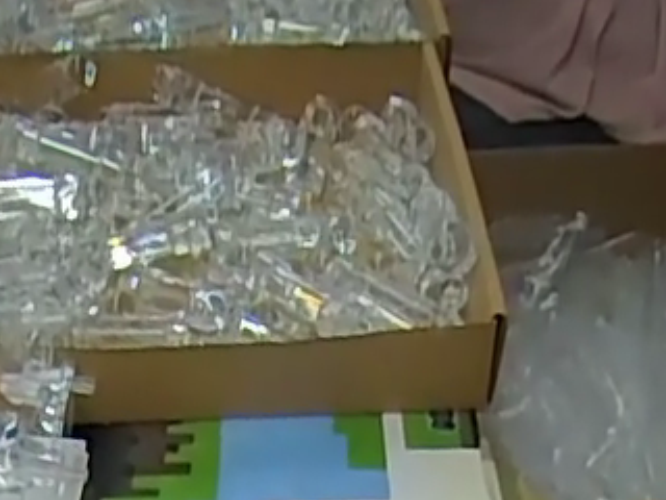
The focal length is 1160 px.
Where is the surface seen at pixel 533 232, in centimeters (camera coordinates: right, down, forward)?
(15.3, -1.3, 90.2)

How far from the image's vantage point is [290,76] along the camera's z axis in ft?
2.414

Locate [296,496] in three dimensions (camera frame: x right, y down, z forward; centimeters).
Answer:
(-1.6, 10.7, 49.8)

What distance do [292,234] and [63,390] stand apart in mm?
148

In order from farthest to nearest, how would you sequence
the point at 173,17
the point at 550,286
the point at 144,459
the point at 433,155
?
the point at 550,286 > the point at 173,17 > the point at 433,155 > the point at 144,459

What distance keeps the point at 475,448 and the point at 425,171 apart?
0.630 feet

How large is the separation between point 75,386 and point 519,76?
0.606m

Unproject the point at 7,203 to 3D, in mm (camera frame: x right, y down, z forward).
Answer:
(-175, -25, 621)

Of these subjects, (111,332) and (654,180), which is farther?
(654,180)

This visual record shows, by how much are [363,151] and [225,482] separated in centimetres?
25.6

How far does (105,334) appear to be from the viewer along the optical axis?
1.744 ft

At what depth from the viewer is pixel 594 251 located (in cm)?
93.6

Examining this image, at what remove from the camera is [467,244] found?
0.541m

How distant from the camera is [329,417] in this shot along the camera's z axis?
0.535 m

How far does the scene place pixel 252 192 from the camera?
641 millimetres

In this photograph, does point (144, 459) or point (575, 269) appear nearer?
point (144, 459)

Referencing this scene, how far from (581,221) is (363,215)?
31.4 centimetres

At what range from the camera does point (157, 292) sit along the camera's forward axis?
595mm

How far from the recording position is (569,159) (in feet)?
2.887

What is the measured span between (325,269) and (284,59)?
207 millimetres

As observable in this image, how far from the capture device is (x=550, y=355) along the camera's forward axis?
86.2 cm

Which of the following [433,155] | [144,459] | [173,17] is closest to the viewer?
[144,459]

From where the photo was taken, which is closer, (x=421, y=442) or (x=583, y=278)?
(x=421, y=442)
